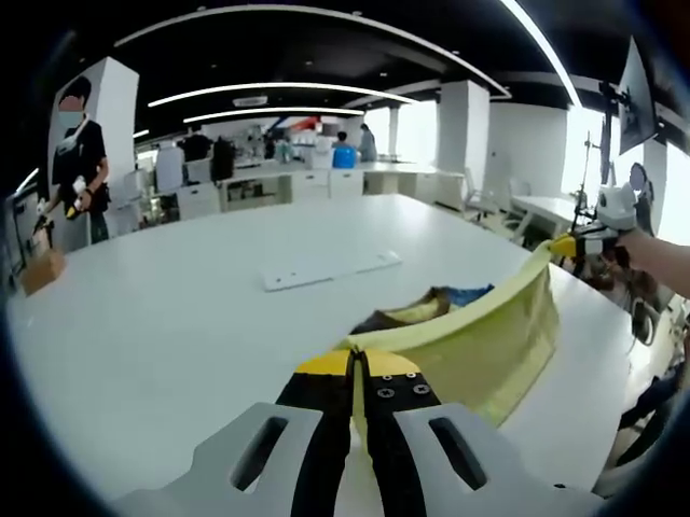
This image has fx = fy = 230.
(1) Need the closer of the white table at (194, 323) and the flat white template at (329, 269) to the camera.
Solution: The white table.
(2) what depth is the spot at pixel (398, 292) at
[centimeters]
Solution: 39.5 centimeters.
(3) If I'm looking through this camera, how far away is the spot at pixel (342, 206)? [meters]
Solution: 0.884 meters.
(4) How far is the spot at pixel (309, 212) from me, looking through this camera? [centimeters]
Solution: 80.3 centimeters.
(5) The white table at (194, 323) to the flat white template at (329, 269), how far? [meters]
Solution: 0.276 meters.
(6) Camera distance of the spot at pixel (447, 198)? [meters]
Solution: 3.270 meters.
